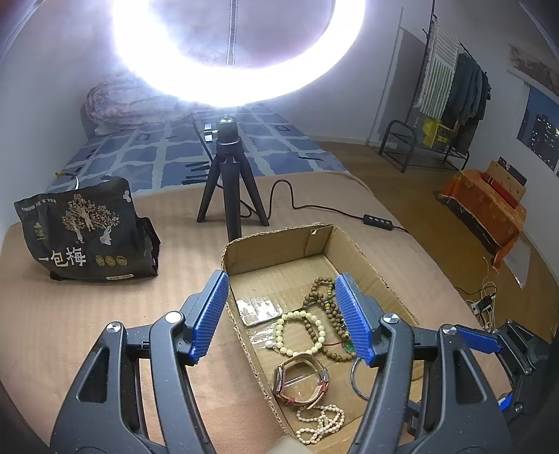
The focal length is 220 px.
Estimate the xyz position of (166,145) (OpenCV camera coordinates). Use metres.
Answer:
(-0.382, -0.254, 0.622)

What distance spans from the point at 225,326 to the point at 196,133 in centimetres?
71.6

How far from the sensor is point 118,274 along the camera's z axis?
229mm

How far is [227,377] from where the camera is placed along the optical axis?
0.183 meters

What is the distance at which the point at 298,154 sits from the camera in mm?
670

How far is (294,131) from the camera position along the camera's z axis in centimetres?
88.6

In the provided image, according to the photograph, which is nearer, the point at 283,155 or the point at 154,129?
the point at 283,155

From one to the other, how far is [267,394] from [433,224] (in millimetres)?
1354

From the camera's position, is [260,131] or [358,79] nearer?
[260,131]

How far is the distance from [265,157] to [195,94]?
45.2cm

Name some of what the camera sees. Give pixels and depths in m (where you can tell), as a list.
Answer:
- open cardboard box (280, 244): 0.291 m
- pale green bead bracelet (300, 334)
- long brown wooden bead string (323, 300)
- black snack bag (86, 234)
- white pearl necklace (320, 424)
- blue-grey bangle (356, 379)

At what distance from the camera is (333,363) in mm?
204

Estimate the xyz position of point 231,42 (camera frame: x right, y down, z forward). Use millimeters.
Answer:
(-50, -179, 158)

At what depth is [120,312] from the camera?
207 millimetres

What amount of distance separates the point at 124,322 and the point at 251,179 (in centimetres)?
26.8

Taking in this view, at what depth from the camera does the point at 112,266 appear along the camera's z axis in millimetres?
219

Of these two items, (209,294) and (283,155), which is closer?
(209,294)

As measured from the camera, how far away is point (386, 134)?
1.669 meters
